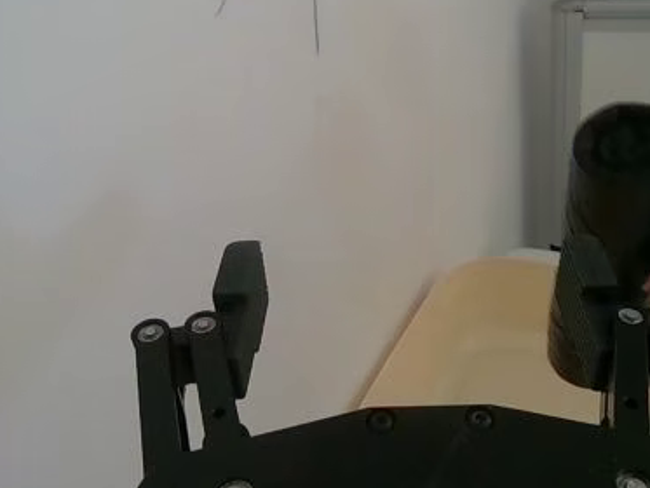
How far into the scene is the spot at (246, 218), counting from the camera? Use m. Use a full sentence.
The distance between the lens and the spot at (246, 218) is 0.357 m.
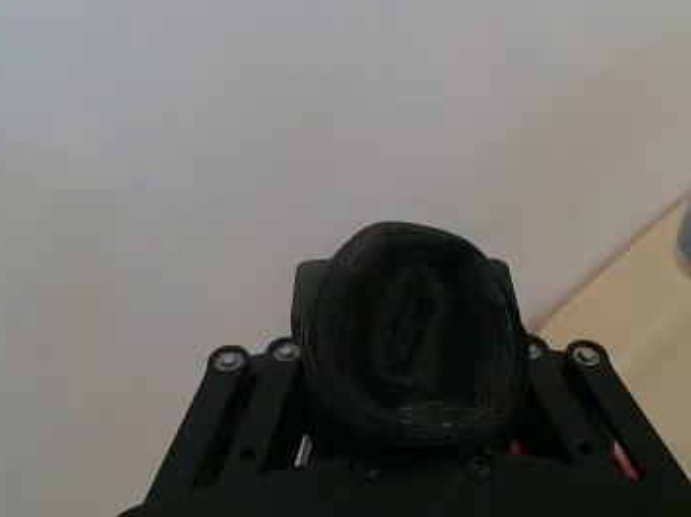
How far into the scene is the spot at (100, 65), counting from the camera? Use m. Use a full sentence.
The distance between the lens and the spot at (100, 65) is 0.268 m.
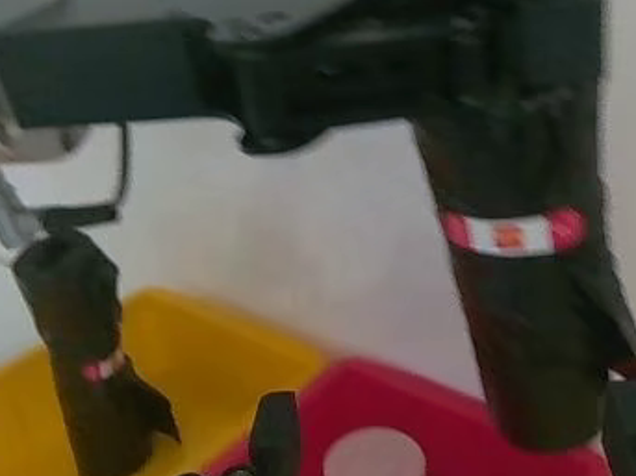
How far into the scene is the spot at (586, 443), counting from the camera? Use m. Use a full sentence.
The distance between the lens and the spot at (586, 443) is 0.222 m.
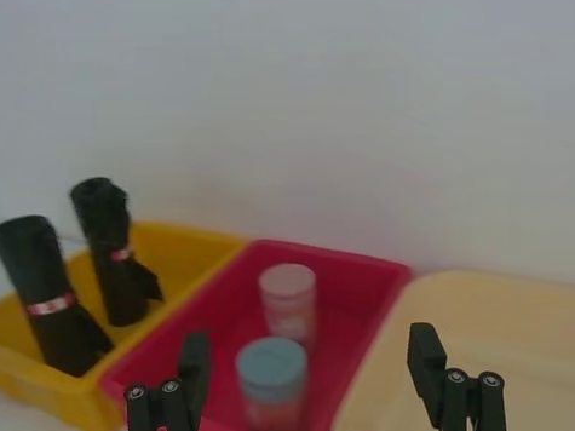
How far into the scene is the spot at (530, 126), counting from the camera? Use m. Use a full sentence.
The distance between the lens and the spot at (530, 126) is 0.368 m.
